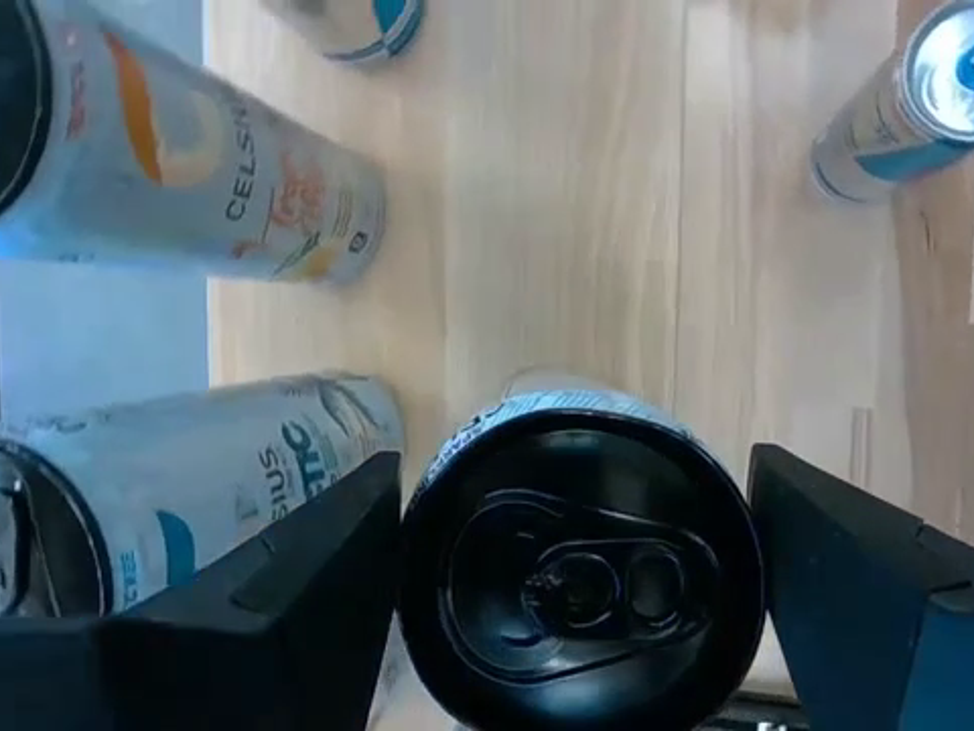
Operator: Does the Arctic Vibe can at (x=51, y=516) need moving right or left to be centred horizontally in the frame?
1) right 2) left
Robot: 1) right
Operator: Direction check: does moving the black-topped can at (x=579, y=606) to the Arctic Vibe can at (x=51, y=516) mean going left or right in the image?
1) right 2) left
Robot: 2) left
